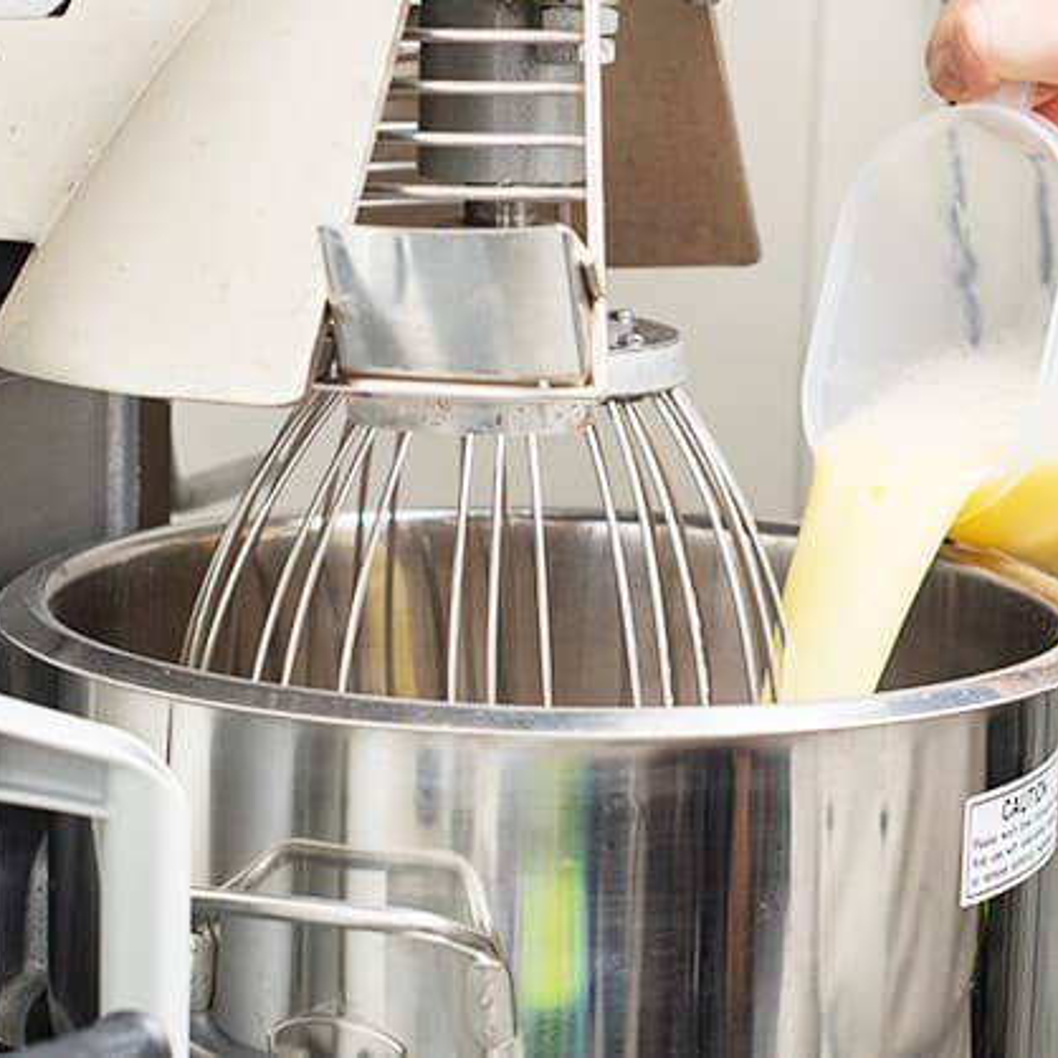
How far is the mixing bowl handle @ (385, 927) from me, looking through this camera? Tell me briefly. About 1.108 metres.
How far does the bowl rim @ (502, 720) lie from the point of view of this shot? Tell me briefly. Close to 1.110 metres.
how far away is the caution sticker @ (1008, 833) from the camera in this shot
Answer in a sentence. Its depth is about 1.198 metres.
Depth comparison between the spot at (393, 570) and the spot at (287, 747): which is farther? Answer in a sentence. The spot at (393, 570) sits farther back.
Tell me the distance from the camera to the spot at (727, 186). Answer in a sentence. The spot at (727, 186) sits about 1.396 metres away.
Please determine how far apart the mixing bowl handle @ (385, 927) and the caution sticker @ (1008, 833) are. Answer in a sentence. My estimate is 0.215 metres.
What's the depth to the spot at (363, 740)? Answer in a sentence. The depth is 1.115 metres.
